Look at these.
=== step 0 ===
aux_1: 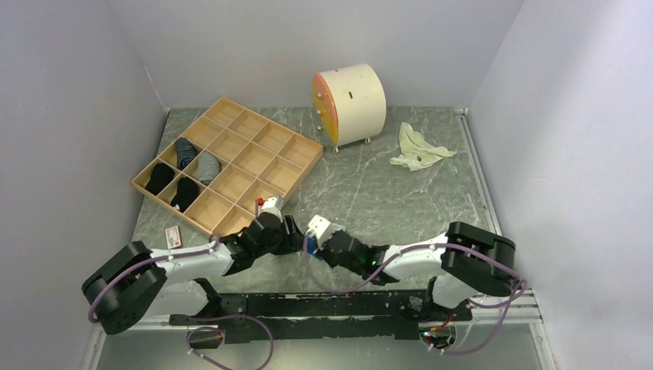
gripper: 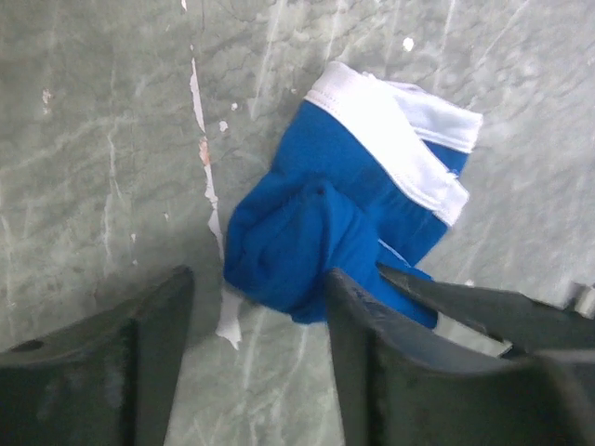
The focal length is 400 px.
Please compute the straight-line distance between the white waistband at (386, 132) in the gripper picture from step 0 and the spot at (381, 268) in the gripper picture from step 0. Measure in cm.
5.6 centimetres
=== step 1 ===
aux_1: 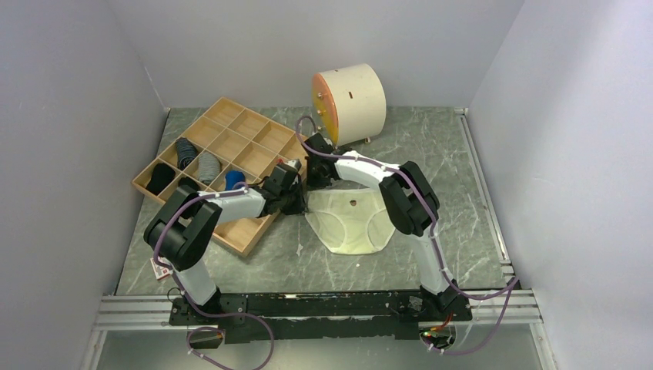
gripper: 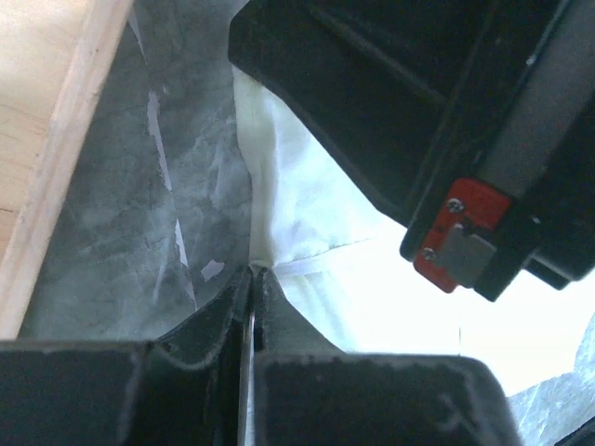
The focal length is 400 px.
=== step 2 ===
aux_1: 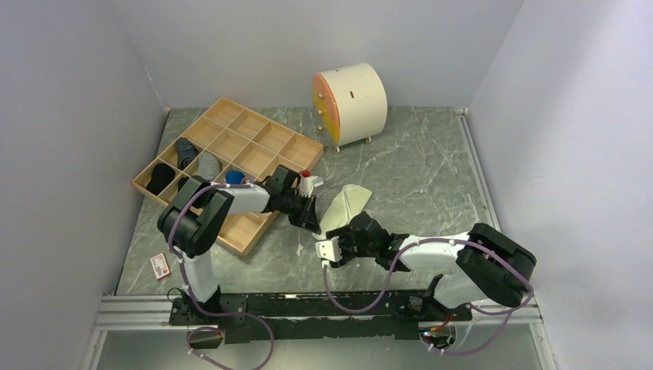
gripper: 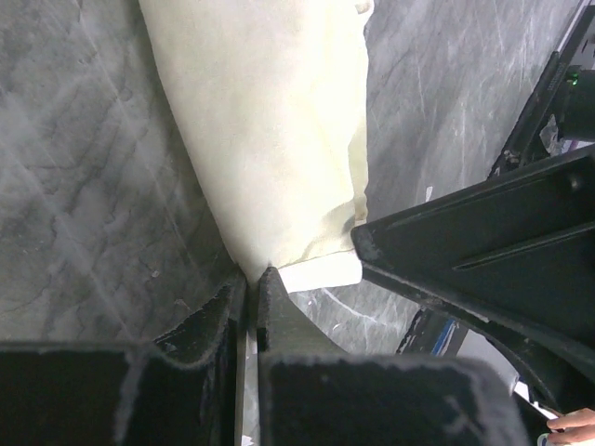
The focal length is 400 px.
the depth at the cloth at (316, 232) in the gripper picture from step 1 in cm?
16.0 centimetres
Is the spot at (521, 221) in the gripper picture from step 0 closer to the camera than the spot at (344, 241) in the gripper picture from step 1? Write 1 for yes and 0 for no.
0
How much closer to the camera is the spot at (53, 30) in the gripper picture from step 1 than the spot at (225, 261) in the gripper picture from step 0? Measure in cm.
5.8 centimetres
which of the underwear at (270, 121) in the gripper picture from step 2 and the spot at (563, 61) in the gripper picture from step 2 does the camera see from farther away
the spot at (563, 61) in the gripper picture from step 2
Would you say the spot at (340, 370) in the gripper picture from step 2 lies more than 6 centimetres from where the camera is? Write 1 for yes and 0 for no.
0
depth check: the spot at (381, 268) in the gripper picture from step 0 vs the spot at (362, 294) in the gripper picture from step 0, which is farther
the spot at (381, 268) in the gripper picture from step 0
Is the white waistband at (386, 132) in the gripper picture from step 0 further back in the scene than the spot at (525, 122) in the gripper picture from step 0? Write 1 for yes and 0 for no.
0
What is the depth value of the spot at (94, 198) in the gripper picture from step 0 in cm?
12.6 centimetres
